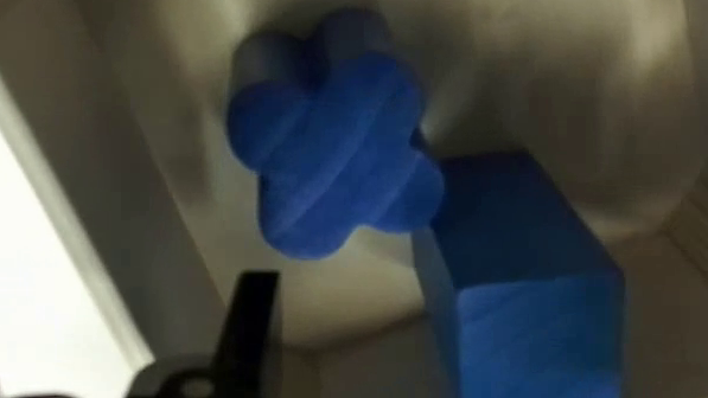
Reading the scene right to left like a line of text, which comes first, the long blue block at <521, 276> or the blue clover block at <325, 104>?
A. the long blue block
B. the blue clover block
A
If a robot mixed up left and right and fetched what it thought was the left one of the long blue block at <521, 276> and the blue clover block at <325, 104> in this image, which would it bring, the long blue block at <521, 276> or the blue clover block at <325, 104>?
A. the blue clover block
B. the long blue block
B
